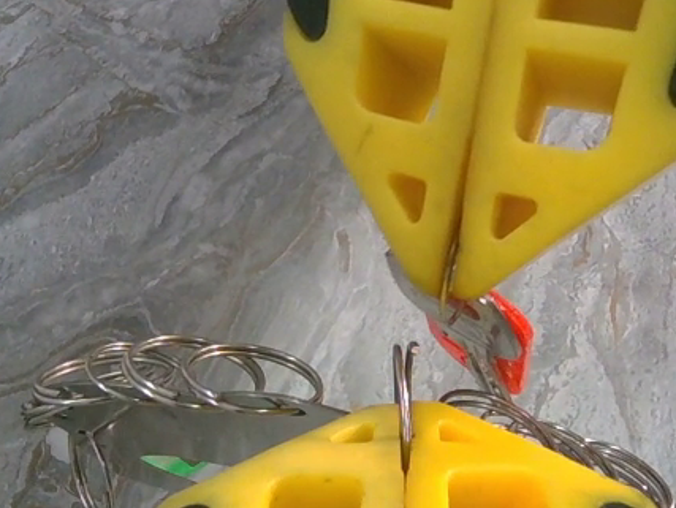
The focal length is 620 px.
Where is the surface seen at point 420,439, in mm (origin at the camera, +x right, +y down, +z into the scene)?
(11, 23, 80)

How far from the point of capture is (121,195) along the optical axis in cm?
35.3

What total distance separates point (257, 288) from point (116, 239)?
8.6cm

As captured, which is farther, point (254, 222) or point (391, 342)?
point (254, 222)

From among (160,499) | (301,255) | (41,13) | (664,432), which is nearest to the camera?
(664,432)

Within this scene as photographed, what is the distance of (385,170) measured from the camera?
0.074 meters

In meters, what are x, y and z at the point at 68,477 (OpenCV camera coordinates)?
(-0.114, 0.094, 0.281)

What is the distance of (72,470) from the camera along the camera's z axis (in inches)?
11.03

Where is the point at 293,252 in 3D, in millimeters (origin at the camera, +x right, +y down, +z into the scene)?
(-22, -1, 317)

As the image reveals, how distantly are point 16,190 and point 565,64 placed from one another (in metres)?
0.367

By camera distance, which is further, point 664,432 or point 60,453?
point 60,453

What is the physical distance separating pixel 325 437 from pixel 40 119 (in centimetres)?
37.5

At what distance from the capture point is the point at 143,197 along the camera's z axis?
34.9 cm

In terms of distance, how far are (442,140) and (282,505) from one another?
0.046m

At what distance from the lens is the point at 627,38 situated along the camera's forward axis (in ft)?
0.189

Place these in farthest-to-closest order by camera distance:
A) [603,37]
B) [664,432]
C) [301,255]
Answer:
[301,255]
[664,432]
[603,37]

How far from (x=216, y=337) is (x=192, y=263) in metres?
0.044

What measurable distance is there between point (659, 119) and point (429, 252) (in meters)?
0.030

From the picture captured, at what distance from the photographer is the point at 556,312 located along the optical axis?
0.910 feet

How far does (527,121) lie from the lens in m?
0.070

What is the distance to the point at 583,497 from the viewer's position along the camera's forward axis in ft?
0.212

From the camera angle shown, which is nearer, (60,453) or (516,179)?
(516,179)

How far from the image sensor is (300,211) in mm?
328
